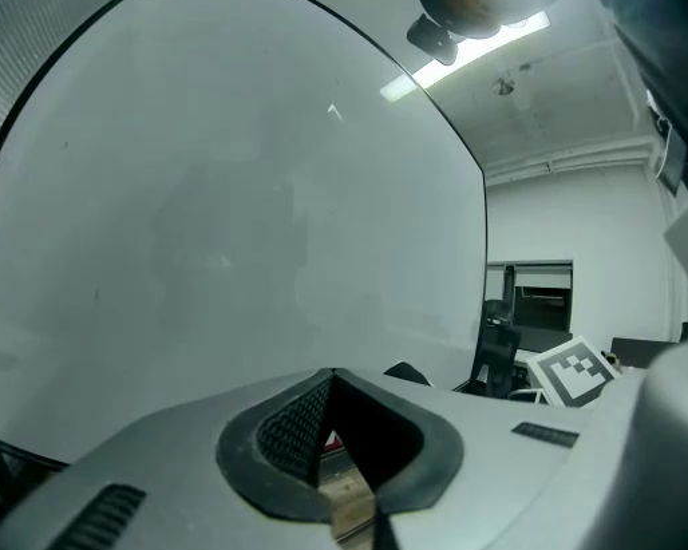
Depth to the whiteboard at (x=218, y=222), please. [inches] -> 6.5
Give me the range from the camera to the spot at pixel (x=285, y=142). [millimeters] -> 200
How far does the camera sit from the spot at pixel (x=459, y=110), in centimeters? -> 153.7
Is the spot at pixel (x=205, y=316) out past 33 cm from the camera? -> no
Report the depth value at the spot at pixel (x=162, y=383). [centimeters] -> 13.2
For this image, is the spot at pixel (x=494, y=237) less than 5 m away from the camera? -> yes
